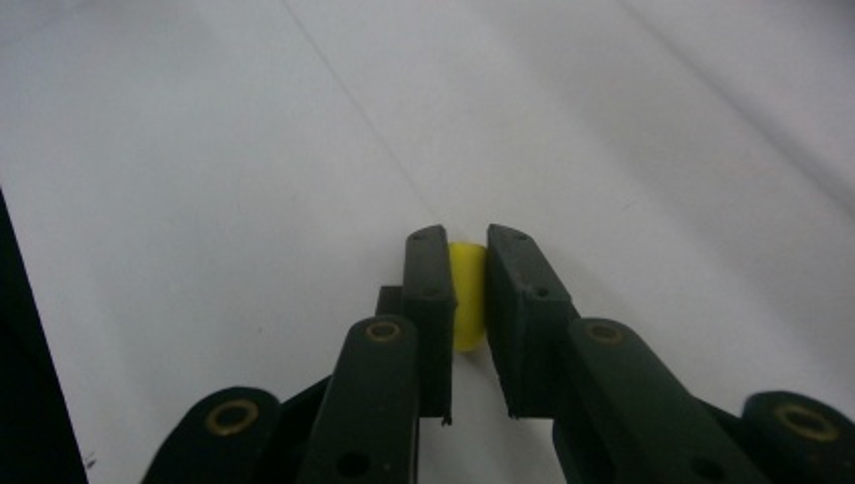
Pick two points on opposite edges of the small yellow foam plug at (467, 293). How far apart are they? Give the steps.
Physical size ≈ 2.2 cm
Endpoints: (467, 245), (467, 349)
Size in the image = 349 - 245 = 104 px
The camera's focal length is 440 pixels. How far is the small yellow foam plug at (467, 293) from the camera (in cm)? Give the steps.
Depth = focal length * physical size / size in the image = 440 * 2.2 / 104 = 9.3 cm
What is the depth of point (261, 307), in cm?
12.0
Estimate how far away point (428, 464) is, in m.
0.10
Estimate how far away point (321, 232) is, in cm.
12.6
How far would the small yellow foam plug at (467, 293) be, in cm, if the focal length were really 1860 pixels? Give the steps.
Depth = focal length * physical size / size in the image = 1860 * 2.2 / 104 = 39.3 cm
